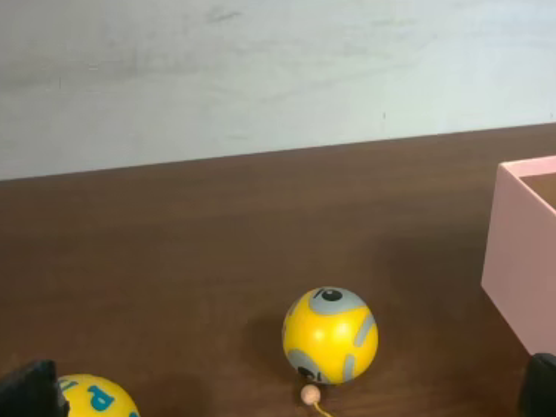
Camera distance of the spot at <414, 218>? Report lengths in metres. Looks like 0.451 metres.
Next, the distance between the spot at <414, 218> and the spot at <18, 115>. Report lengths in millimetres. Approximately 483 millimetres.
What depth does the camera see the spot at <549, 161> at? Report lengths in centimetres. Looks like 30.2 centimetres.
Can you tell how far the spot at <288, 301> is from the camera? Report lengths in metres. 0.369 metres, roughly.
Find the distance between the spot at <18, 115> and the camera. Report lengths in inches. The spot at <18, 115> sits about 23.4 inches away.
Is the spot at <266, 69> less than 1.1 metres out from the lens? yes
